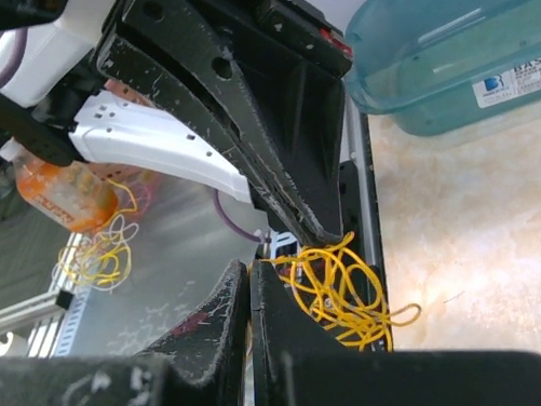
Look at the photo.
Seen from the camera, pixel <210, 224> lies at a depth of 66.0 cm.
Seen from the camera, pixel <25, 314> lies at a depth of 74.7 cm.
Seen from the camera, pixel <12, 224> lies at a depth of 327.3 cm.
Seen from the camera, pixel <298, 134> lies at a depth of 19.7 cm.
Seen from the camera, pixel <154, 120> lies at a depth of 44.8 cm.
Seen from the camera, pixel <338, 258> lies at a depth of 47.6 cm.
